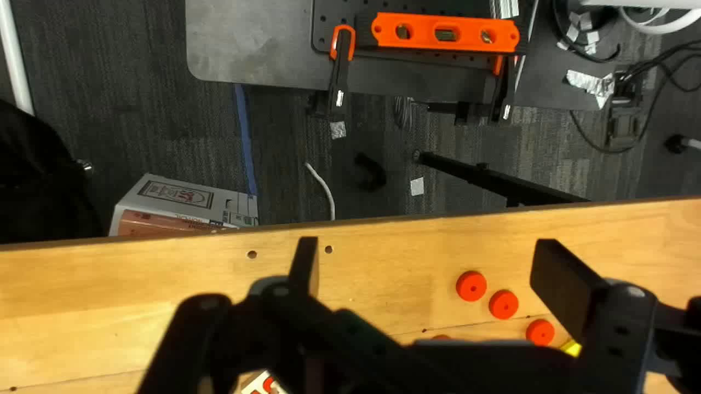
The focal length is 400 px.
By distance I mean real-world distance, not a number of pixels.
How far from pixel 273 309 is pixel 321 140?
1.234 metres

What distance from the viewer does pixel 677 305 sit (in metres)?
0.581

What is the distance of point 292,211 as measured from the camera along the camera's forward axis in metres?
1.356

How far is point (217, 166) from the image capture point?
4.153 feet

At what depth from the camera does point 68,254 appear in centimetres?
37.9

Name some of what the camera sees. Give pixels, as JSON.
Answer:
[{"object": "yellow block", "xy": [571, 348]}]

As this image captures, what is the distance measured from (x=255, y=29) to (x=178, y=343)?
1.543 ft

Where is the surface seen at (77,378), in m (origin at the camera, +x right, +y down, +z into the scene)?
(-0.280, 0.183, 0.411)

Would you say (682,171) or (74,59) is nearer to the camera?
(74,59)

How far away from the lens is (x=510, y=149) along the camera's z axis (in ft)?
4.912

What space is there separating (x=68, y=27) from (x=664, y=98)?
6.849 ft

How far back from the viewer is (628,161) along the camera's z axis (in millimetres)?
1644

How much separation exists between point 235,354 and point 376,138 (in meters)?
1.282

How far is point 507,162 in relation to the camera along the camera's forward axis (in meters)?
1.507

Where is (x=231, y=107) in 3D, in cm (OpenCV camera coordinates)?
(-36.9, -28.2, 123.1)

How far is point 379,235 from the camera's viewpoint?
0.450m

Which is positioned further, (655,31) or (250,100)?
(250,100)
